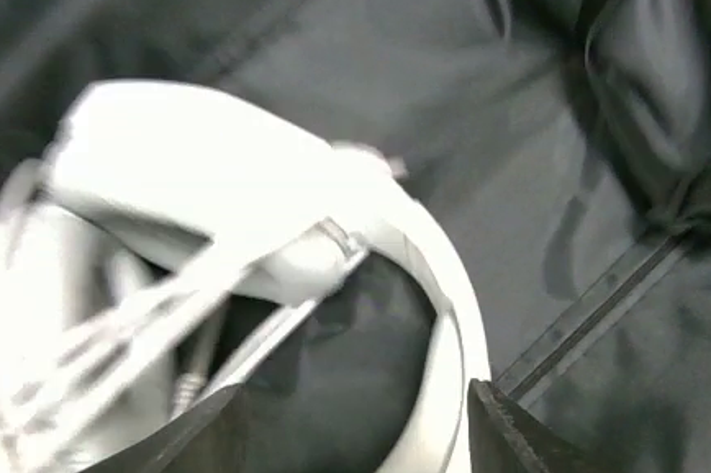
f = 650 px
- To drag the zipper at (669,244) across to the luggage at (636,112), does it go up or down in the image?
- up
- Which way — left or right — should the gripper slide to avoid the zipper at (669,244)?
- left
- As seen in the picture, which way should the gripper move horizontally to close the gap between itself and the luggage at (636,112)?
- right
